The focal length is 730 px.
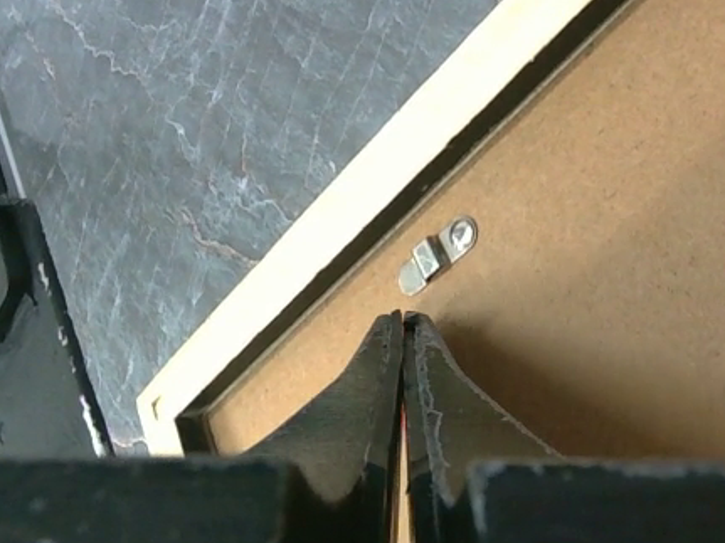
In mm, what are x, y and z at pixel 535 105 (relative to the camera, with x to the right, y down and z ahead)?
(34, -33, 139)

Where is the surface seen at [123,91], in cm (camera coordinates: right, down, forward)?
(-9.0, -6.9, 28.0)

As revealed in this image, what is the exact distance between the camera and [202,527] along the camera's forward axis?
33 millimetres

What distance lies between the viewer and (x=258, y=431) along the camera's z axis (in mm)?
190

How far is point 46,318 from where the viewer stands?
0.307 meters

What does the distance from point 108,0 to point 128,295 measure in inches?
4.86

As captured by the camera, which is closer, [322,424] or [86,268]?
[322,424]

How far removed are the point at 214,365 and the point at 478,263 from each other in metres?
0.080

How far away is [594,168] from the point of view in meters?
0.129

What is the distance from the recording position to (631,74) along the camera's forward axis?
12.6 centimetres

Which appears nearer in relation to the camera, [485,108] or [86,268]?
[485,108]

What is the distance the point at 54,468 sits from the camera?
35 mm

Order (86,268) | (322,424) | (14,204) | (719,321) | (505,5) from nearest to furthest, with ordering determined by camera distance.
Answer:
(322,424)
(719,321)
(505,5)
(86,268)
(14,204)

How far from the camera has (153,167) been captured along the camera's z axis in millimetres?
260

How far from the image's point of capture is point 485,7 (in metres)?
0.163

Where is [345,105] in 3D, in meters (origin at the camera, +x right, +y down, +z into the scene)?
(-0.004, -0.044, 0.193)

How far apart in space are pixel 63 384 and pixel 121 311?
0.049 meters

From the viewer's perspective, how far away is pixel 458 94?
14.2 centimetres

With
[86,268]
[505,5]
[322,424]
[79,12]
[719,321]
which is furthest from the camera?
[79,12]

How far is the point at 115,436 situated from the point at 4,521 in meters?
0.243

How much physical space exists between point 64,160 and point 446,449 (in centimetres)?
27.5

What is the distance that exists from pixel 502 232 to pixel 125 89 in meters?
0.190

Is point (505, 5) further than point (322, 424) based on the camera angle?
Yes
